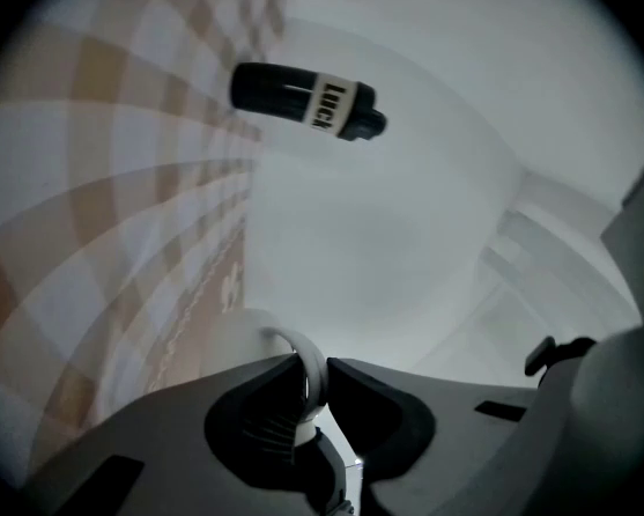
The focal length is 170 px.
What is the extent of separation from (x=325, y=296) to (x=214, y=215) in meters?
0.56

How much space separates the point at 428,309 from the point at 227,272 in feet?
3.52

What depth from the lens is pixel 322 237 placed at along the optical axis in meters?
0.57

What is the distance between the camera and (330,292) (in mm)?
714

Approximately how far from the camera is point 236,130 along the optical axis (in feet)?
0.75

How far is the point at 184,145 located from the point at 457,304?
1.43 metres

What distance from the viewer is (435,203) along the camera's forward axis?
0.55m

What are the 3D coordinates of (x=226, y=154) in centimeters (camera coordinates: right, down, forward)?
(-14.4, -15.8, 22.3)

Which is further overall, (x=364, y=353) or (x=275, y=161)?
(x=364, y=353)

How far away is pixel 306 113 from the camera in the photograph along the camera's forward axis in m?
0.20

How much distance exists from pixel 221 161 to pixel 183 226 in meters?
0.12

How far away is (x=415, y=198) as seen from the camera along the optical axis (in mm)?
534

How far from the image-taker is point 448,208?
1.877 feet

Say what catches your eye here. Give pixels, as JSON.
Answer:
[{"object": "black bottle", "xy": [309, 98]}]

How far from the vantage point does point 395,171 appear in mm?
478

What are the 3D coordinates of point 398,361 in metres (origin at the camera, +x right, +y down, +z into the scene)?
(0.714, 0.958, 1.398)

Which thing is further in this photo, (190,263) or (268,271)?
(268,271)

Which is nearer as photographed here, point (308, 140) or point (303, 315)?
point (308, 140)
